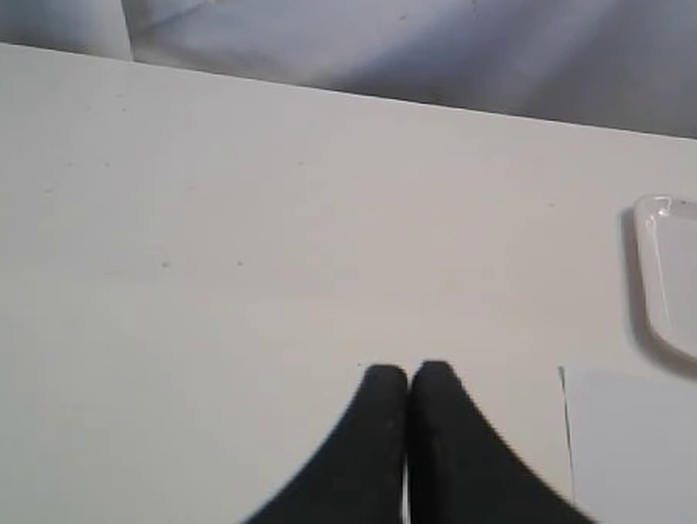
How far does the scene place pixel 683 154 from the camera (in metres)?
0.690

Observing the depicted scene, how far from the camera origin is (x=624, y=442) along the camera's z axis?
37.6cm

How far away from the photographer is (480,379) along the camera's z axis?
408mm

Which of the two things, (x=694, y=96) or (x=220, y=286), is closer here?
(x=220, y=286)

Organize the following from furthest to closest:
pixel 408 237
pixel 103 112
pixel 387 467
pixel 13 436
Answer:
1. pixel 103 112
2. pixel 408 237
3. pixel 13 436
4. pixel 387 467

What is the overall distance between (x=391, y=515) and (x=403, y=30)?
0.881m

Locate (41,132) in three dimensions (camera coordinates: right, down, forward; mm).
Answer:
(-237, -101, 614)

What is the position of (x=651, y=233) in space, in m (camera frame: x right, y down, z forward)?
(0.224, -0.021, 0.552)

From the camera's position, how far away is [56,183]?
0.549m

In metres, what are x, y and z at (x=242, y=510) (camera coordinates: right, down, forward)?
(-0.045, 0.106, 0.333)

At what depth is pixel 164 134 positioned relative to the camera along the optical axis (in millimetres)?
627

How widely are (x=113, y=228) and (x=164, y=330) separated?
0.369ft

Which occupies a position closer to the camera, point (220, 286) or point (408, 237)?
point (220, 286)

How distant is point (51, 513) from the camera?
32.8 centimetres

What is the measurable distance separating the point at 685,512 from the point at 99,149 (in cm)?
46.9

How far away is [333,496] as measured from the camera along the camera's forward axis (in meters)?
0.078

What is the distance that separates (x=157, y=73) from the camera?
2.407 ft

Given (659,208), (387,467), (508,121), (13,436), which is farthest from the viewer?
(508,121)

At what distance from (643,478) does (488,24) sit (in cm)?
65.2

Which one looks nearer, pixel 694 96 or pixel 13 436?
pixel 13 436

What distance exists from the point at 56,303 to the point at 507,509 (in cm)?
40.6

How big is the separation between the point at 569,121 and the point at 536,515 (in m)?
0.941

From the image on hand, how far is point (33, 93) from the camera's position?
0.674 meters
